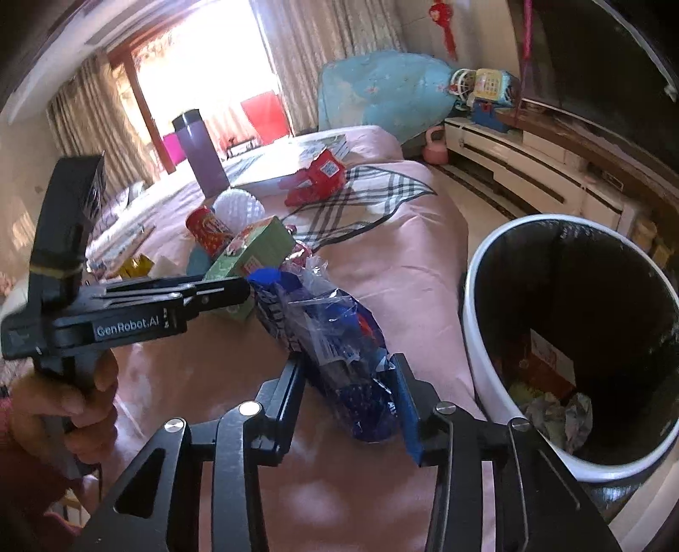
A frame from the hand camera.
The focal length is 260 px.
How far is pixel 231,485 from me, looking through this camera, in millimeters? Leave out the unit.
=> 45
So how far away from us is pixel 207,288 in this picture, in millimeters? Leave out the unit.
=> 148
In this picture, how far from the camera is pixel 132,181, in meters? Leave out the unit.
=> 1.487
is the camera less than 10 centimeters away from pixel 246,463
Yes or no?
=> Yes.
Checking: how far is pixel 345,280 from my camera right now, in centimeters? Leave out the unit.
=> 17.6
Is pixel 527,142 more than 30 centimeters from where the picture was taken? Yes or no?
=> Yes.
